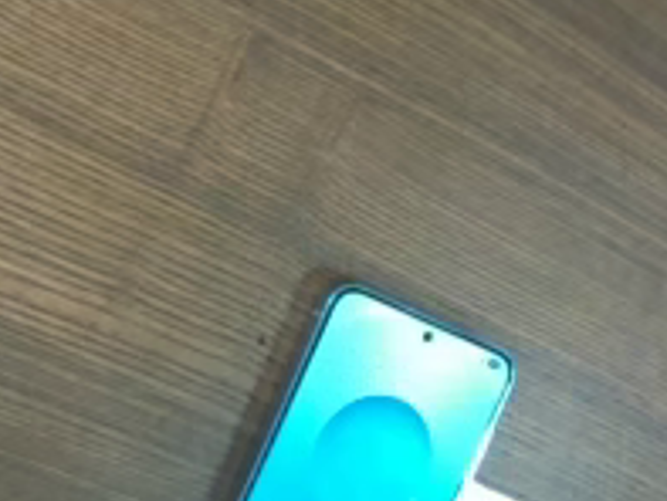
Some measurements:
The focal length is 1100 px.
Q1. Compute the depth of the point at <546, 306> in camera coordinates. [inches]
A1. 14.5

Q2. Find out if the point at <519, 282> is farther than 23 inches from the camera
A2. No.

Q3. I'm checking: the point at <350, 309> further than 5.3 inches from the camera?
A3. Yes.

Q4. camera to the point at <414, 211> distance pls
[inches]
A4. 13.4

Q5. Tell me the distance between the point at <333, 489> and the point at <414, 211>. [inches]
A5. 3.4

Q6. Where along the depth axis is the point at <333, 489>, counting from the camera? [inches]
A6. 13.1

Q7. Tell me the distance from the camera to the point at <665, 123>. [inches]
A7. 14.9

